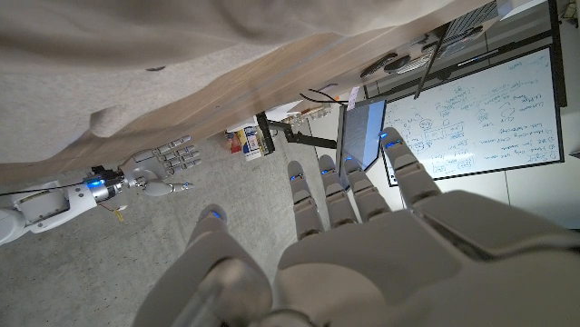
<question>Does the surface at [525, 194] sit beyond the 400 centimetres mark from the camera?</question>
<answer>no</answer>
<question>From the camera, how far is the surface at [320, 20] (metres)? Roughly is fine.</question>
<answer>0.13</answer>
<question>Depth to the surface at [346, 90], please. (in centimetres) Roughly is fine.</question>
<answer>129</answer>
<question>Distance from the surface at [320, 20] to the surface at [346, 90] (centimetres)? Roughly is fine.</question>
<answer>126</answer>
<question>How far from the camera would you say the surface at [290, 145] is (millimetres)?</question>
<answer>2163</answer>
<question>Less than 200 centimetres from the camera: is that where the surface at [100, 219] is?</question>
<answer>yes</answer>
